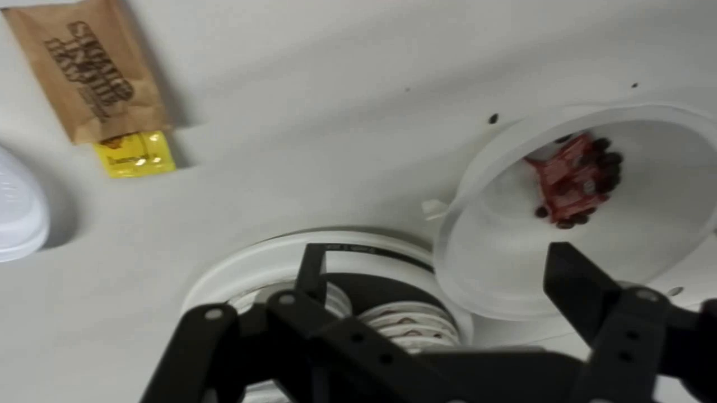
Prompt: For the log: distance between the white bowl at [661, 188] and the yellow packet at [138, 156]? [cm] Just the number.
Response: 30.1

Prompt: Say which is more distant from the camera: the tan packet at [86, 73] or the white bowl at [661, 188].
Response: white bowl

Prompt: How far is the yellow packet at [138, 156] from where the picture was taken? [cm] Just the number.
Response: 21.3

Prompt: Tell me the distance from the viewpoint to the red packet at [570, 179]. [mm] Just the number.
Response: 245

